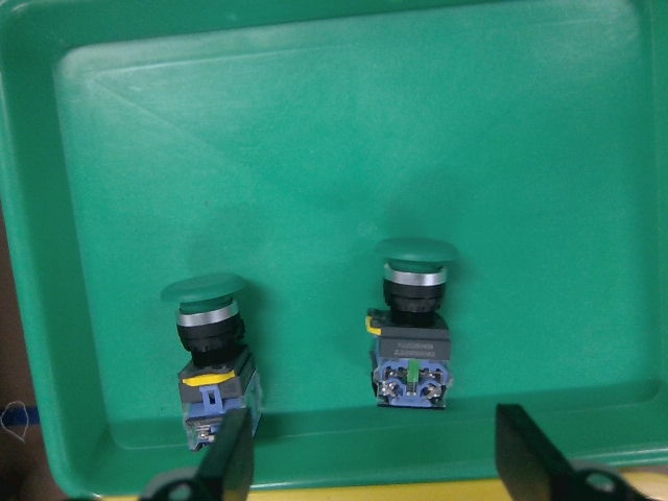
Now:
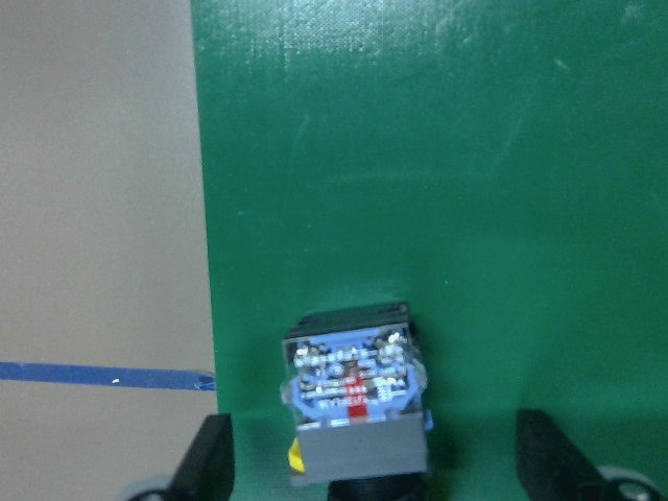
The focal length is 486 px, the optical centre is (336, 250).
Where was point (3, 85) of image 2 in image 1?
out of view
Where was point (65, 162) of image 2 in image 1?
out of view
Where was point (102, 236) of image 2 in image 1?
out of view
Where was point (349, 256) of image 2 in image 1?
out of view
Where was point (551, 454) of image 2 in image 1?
on the gripper
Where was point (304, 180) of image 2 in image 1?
out of view
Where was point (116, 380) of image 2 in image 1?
out of view
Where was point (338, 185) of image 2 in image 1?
out of view
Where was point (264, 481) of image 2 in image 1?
out of view
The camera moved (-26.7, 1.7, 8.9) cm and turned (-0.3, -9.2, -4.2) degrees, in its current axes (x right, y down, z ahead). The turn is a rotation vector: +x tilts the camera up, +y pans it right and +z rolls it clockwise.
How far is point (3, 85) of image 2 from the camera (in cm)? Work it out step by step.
Match in image 1: out of view, so can't triangulate
Depth ≈ 23.3 cm
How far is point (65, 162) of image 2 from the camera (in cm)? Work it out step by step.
Match in image 1: out of view, so can't triangulate
Depth ≈ 23.2 cm
